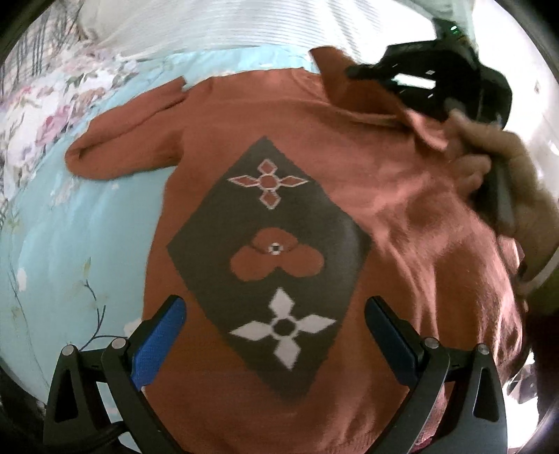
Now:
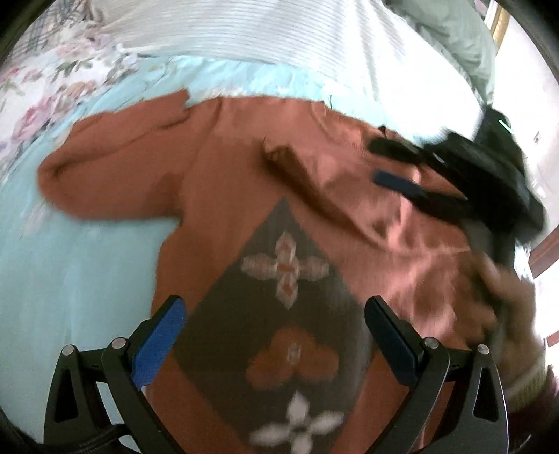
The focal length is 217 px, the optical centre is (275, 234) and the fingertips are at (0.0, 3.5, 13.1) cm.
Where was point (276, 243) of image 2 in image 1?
[258, 167]
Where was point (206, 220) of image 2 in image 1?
[199, 159]
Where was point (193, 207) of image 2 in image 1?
[189, 153]
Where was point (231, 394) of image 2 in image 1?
[216, 286]
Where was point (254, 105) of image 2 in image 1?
[242, 79]
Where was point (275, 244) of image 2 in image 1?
[257, 168]
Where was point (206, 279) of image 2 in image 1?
[198, 198]
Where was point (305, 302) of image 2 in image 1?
[286, 208]
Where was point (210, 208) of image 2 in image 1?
[203, 149]
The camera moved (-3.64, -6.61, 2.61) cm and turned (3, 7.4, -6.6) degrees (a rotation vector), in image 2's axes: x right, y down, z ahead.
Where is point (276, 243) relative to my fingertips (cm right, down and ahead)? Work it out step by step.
In image 1: (258, 167)
Lens distortion: small
Corrected for the turn = (258, 167) rotated by (-3, -7.4, 6.6) degrees = (237, 175)
Parallax in y = 175 - 243 = -68 px
Pixels from centre = 175 - 234 = -59 px
Depth = (focal length × move down - pixels from centre × move ahead) / parallax = (217 × (-6.61) - (-59) × 2.61) / (-68) = (-1434.37 - (-153.99)) / (-68) = -1280.38 / (-68) = 18.8 cm
Right of the camera = (x - centre x) × depth / focal length = (276 - 275) × 18.8 / 217 = 0.1 cm
Down from the camera = (y - centre y) × depth / focal length = (243 - 234) × 18.8 / 217 = 0.8 cm
From the fingertips = (right, down, depth) - fingertips = (0.1, 0.8, 18.8) - (0.0, 3.5, 13.1) = (0.1, -2.7, 5.7) cm
Between the fingers? no
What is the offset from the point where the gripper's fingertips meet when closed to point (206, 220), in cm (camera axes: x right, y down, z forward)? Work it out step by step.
In image 1: (199, 159)
Lens distortion: too large to triangulate
Estimated depth ≈ 16.2 cm
Right of the camera ≈ -5.3 cm
Down from the camera ≈ -1.1 cm
From the fingertips = (right, down, depth) - fingertips = (-5.3, -1.1, 16.2) - (0.0, 3.5, 13.1) = (-5.3, -4.6, 3.1) cm
Between the fingers? no
